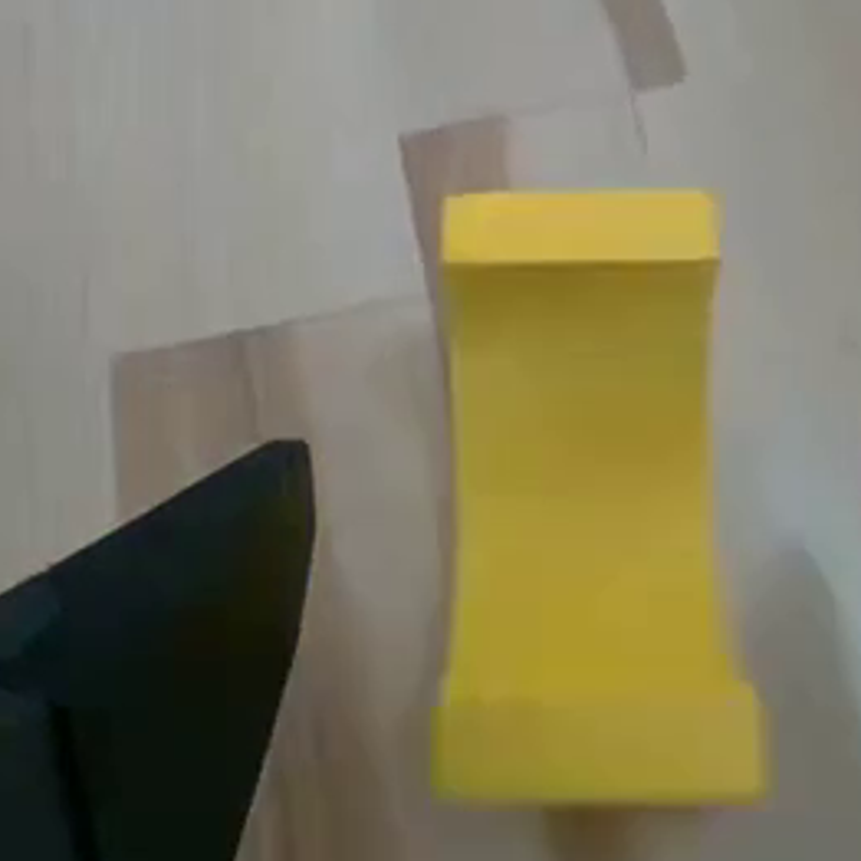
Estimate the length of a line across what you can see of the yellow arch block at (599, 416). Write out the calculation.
Actual size ≈ 6.0 cm
Opposite edges: (599, 195), (599, 800)
Size in pixels = 800 − 195 = 605 px
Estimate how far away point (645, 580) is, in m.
0.11
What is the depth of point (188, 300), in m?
0.14
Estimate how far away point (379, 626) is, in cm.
12.4
